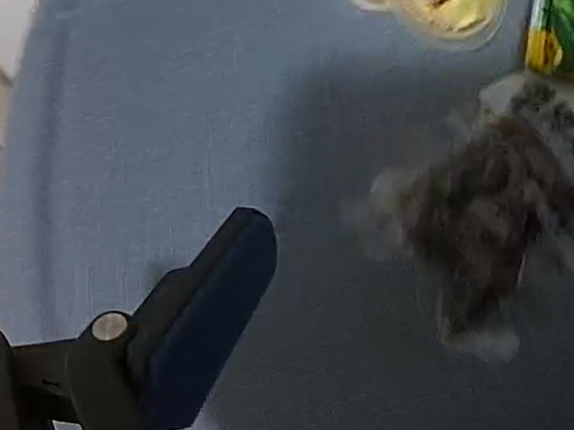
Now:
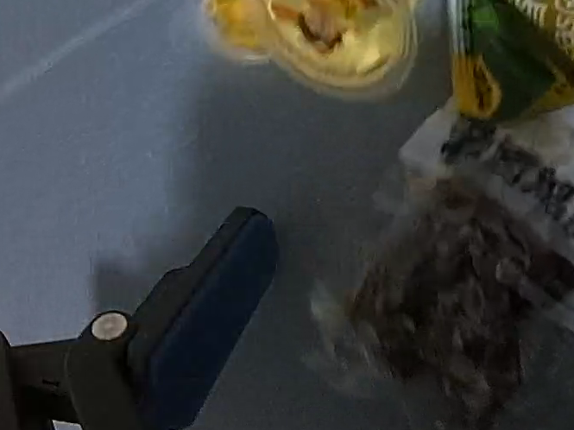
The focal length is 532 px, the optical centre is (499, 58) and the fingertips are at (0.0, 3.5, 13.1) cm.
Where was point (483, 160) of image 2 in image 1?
[541, 112]
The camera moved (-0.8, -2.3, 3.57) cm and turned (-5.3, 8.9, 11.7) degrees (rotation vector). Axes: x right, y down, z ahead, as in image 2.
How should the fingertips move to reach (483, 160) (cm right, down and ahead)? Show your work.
In image 1: (541, 112)
Lens distortion: small
Without the rotation = (541, 112) rotated by (5.3, -8.9, -11.7) degrees = (464, 62)
Shift in y = 62 − 160 = -98 px
Pixels from centre = 62 − 58 = 4 px
Depth = (focal length × move down − pixels from centre × move ahead) / shift = (532 × (-2.3) − 4 × 3.57) / (-98) = (-1223.6 − 14.28) / (-98) = -1237.88 / (-98) = 12.6 cm
Right of the camera = (x − centre x) × depth / focal length = (483 − 499) × 12.6 / 532 = -0.4 cm
Down from the camera = (y − centre y) × depth / focal length = (160 − 58) × 12.6 / 532 = 2.4 cm
Offset = (right, down, depth) − fingertips = (-0.4, 2.4, 12.6) − (0.0, 3.5, 13.1) = (-0.4, -1.1, -0.5) cm
Between the fingers? maybe
